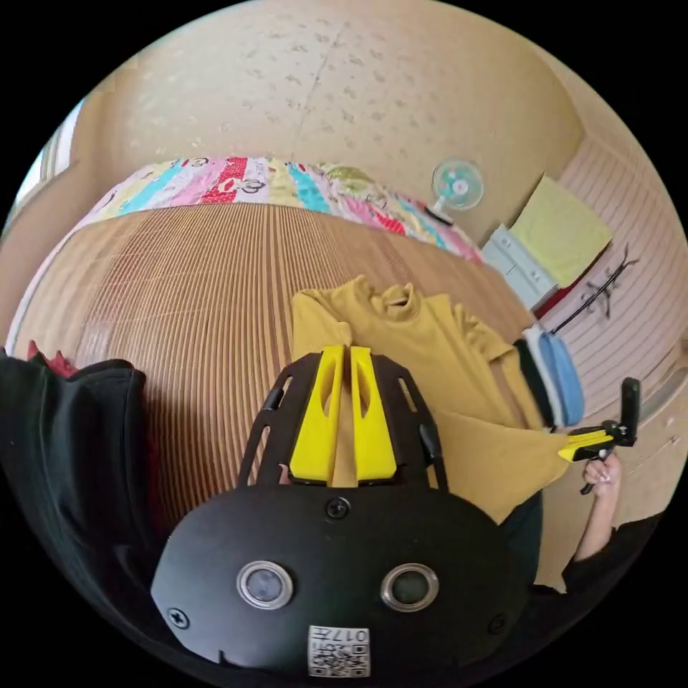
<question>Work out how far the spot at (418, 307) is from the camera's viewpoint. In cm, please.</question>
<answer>The spot at (418, 307) sits about 39.9 centimetres away.</answer>
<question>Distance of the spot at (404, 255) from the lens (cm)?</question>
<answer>Around 55.7 centimetres.</answer>
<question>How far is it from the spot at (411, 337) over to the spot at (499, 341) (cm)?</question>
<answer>Roughly 28.7 centimetres.</answer>
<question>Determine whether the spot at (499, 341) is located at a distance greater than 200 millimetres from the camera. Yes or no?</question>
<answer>yes</answer>
